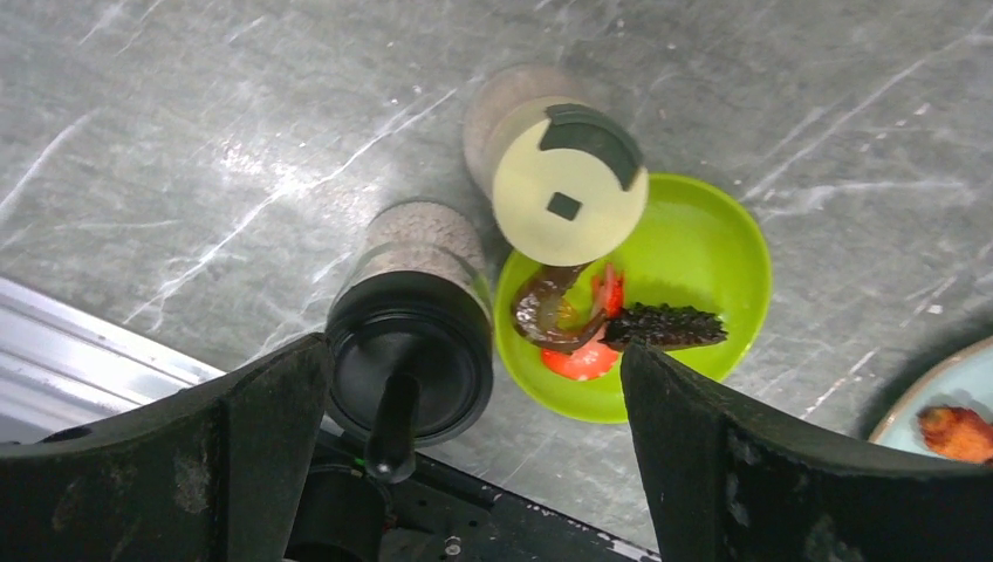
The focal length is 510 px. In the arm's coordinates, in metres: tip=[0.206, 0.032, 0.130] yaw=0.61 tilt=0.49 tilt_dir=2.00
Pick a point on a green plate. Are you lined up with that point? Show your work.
Green plate: at (691, 258)
Spot straight below the gripper: (470, 308)
Offset right in the picture ~ 0.124 m
Offset up in the picture ~ -0.020 m (as if seen from straight overhead; perspective puts the point's pixel above the landing spot)
Picture right, in the arm's axes = (cos(yaw), sin(yaw)) = (cos(0.61), sin(0.61)) = (0.820, 0.573)
Picture up, in the arm's axes = (-sin(yaw), cos(yaw)) = (-0.573, 0.820)
Move = offset right * picture right + offset up * picture up = 0.124 * (0.820, 0.573) + (-0.020) * (-0.573, 0.820) = (0.113, 0.055) m
Goal = tip + move = (0.206, 0.032) + (0.113, 0.055) = (0.319, 0.087) m
Length of the move = sqrt(0.113**2 + 0.055**2) = 0.126 m
Lined up (within 0.02 m)? 0.126 >= 0.02, so no
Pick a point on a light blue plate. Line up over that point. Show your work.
Light blue plate: at (957, 383)
Spot straight below the gripper: (470, 308)
Offset right in the picture ~ 0.313 m
Offset up in the picture ~ -0.107 m
Picture right, in the arm's axes = (cos(yaw), sin(yaw)) = (cos(0.61), sin(0.61)) = (0.820, 0.573)
Picture up, in the arm's axes = (-sin(yaw), cos(yaw)) = (-0.573, 0.820)
Move = offset right * picture right + offset up * picture up = 0.313 * (0.820, 0.573) + (-0.107) * (-0.573, 0.820) = (0.318, 0.092) m
Goal = tip + move = (0.206, 0.032) + (0.318, 0.092) = (0.524, 0.124) m
Length of the move = sqrt(0.318**2 + 0.092**2) = 0.331 m
Lined up before moving (within 0.02 m)? 0.331 >= 0.02, so no
